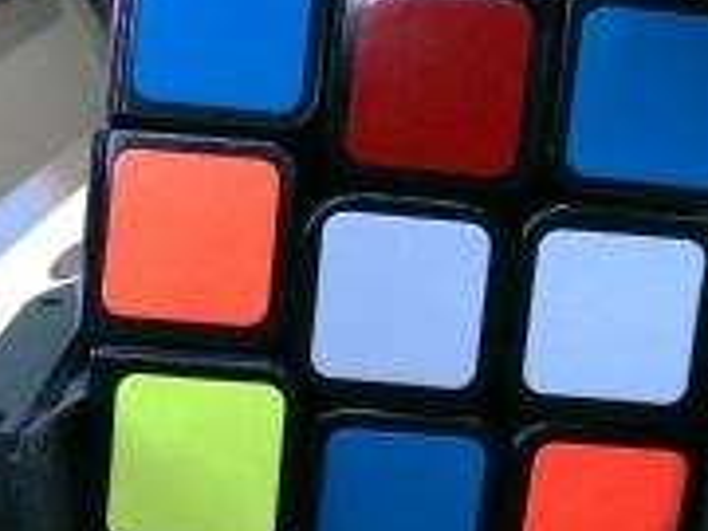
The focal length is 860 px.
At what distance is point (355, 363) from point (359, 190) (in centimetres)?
1.7

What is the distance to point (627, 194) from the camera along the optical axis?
0.274 feet

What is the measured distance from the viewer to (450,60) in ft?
0.266

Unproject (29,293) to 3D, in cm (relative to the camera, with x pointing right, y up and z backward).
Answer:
(-18.3, -1.5, -46.8)

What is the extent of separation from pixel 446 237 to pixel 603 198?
0.61 inches

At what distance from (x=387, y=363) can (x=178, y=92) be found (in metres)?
0.032

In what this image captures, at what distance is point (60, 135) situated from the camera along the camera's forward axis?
183.3 cm

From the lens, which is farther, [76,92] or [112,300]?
[76,92]

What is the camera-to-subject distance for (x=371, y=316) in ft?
0.270

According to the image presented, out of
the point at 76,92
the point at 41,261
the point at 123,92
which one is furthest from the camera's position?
the point at 76,92

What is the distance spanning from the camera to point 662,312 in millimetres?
84

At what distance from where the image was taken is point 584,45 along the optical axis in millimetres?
82

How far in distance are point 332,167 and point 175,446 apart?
0.101 ft

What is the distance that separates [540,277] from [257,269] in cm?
2.7

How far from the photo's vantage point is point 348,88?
0.265 feet

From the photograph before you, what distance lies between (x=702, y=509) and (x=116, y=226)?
0.065 metres

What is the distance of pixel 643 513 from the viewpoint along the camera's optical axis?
0.085 m

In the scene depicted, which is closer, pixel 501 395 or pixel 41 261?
pixel 501 395

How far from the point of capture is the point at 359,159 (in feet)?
0.267

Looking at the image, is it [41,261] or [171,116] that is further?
[41,261]

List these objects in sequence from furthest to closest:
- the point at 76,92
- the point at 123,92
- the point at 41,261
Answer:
the point at 76,92 → the point at 41,261 → the point at 123,92

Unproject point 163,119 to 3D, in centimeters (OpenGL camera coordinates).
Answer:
(-1.8, 1.4, -8.0)

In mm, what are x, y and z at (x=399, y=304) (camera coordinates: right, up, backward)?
(4, -4, -82)
